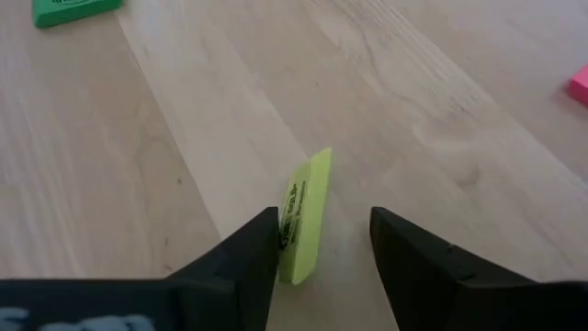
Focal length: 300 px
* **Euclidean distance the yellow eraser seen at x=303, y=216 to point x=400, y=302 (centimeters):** 3.7
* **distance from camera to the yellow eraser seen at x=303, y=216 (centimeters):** 9.7
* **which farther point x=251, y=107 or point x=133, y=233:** point x=251, y=107
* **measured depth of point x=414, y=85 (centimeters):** 14.6
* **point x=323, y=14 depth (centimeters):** 16.7
